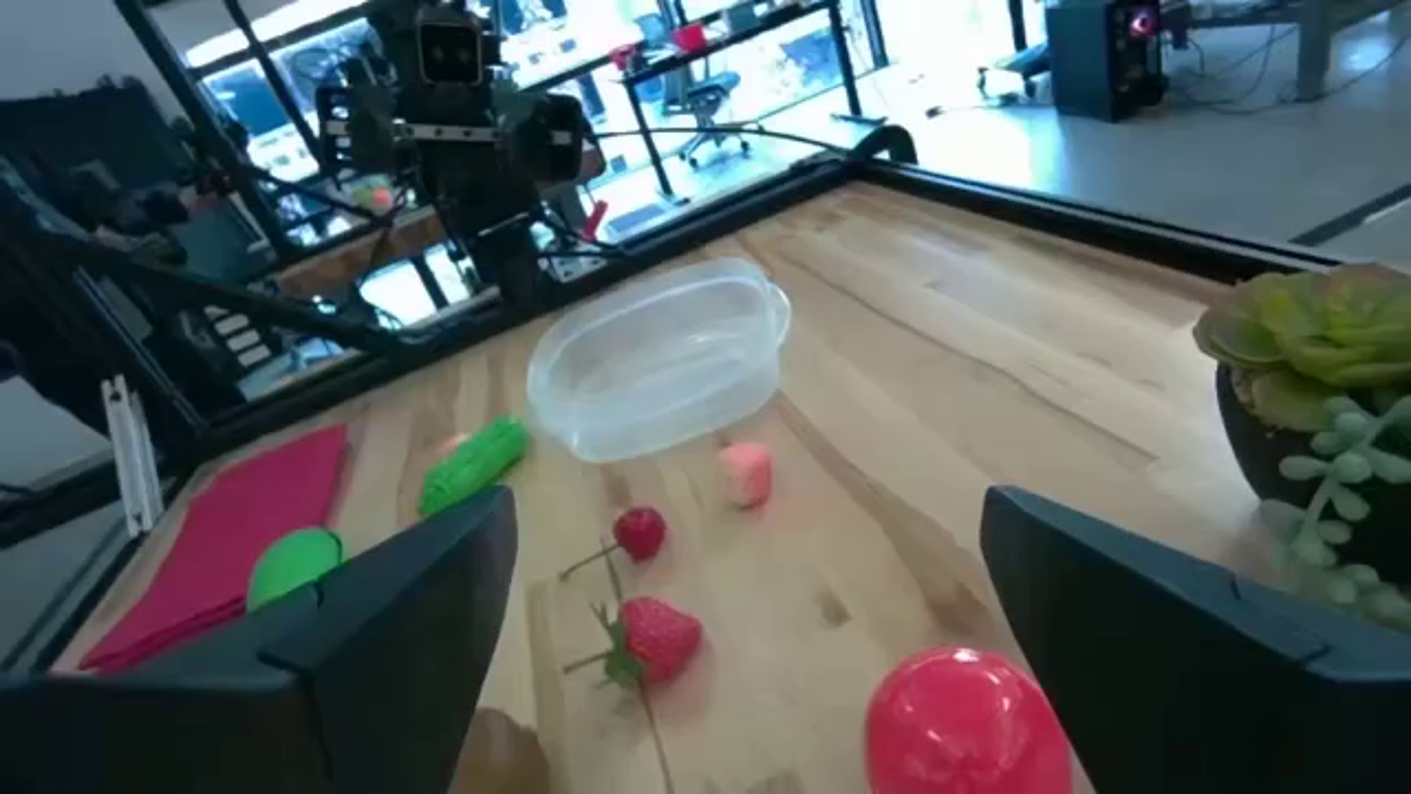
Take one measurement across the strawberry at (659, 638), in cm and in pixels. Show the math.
Actual span ≈ 3.6 cm
Edge pixels: (614, 645), (701, 632)
Apparent span = √((701 - 614)² + (645 - 632)²) = 88 px
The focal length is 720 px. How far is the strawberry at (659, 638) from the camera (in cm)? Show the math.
Depth = focal length × actual span / apparent span = 720 × 3.6 / 88 = 29.5 cm
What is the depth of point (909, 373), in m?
0.411
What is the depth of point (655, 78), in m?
3.835
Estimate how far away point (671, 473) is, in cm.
40.5
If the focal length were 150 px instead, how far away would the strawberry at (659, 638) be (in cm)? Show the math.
Depth = focal length × actual span / apparent span = 150 × 3.6 / 88 = 6.1 cm
